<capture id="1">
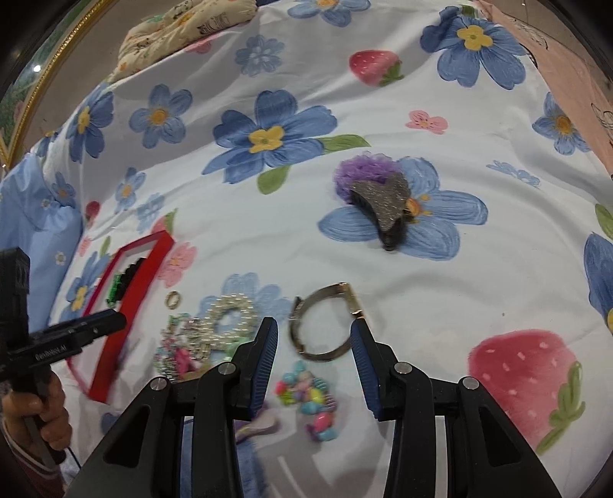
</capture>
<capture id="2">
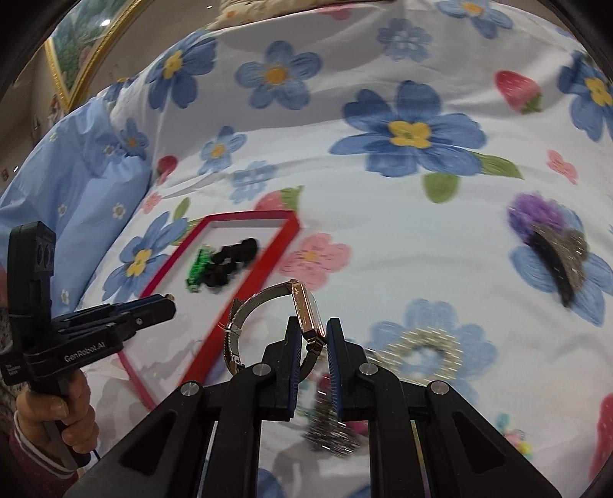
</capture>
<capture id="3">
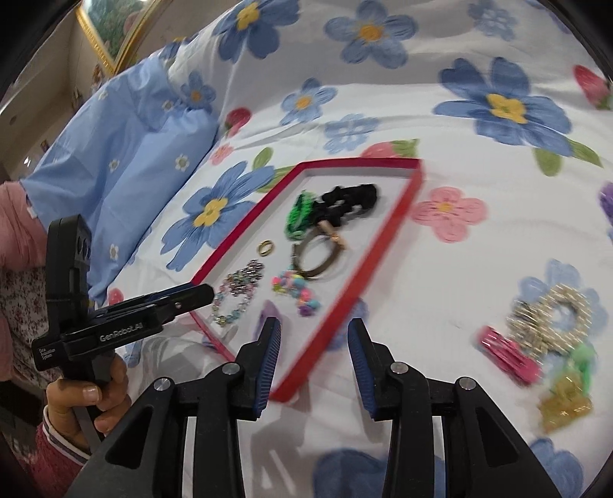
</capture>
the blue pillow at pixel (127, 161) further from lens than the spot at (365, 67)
yep
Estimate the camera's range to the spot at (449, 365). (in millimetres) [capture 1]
~126 millimetres
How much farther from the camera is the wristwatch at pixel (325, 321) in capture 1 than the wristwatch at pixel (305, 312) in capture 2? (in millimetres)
67 millimetres
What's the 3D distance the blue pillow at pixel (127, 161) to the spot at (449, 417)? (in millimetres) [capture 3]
~908 millimetres
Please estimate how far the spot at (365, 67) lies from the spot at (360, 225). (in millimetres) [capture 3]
~369 millimetres
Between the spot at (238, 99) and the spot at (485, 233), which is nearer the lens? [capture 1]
the spot at (485, 233)
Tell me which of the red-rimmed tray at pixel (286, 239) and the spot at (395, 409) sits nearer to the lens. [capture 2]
the spot at (395, 409)
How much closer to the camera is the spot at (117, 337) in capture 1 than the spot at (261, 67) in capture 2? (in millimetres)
137 millimetres
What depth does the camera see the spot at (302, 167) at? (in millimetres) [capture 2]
~385 millimetres
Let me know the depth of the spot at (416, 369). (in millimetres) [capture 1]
~74 millimetres
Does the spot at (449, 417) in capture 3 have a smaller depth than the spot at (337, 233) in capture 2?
yep
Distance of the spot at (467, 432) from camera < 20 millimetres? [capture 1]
nope
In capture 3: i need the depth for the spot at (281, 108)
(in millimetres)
~485 millimetres
